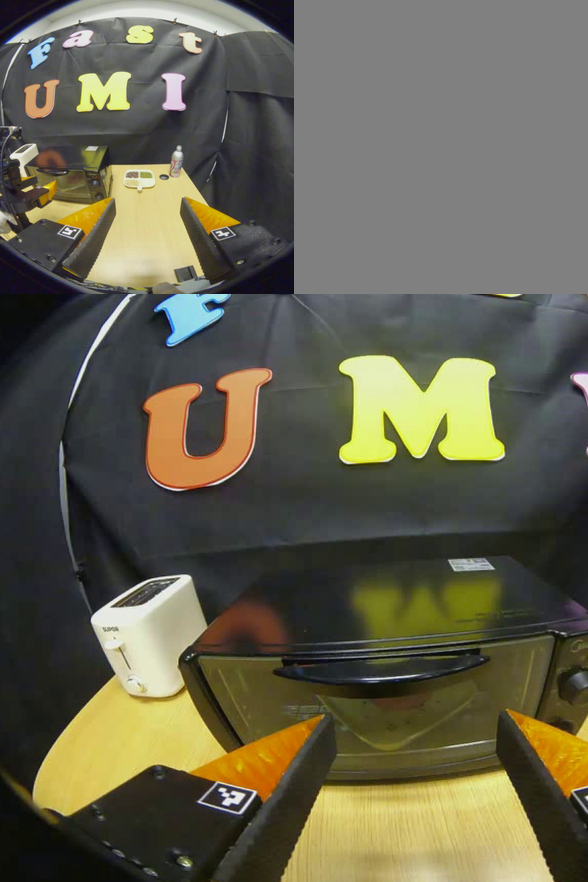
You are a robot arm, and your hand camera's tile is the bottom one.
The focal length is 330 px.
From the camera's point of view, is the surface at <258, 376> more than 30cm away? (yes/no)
yes

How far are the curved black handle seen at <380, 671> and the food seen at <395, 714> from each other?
6.1cm

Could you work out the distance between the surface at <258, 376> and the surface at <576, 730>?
81.4cm

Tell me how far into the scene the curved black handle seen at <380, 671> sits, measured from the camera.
17.4cm

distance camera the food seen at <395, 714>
20.6cm

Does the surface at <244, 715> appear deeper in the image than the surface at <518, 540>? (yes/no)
no

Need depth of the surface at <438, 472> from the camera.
52.0cm

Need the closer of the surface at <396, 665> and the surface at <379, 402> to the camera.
the surface at <396, 665>

